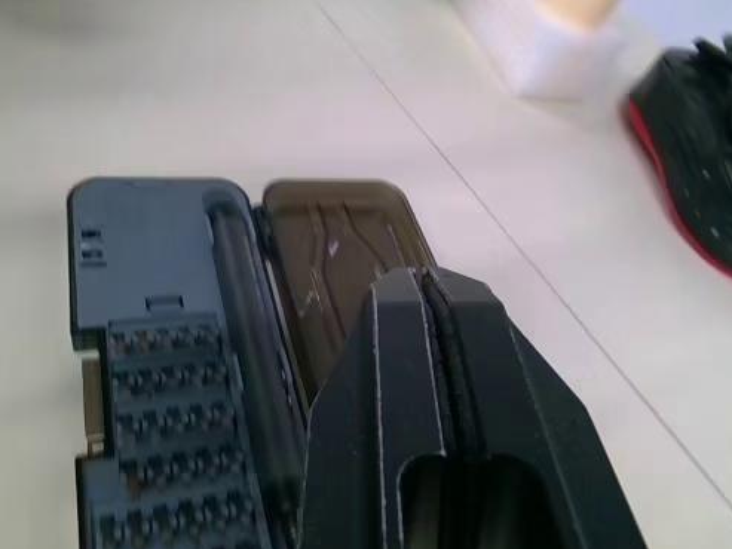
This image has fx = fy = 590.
Give an estimate of the distance between the surface at x=701, y=239 and the surface at x=517, y=339.
a) 408 mm b) 891 mm c) 186 mm d) 85 mm
Answer: a)
How far does the camera sit from the surface at x=409, y=110?
a) 427 mm b) 203 mm c) 295 mm d) 620 mm
Answer: a)
Please determine how far apart the surface at x=82, y=482 and the surface at x=510, y=61 are.
a) 1554 mm b) 429 mm c) 816 mm
Answer: b)
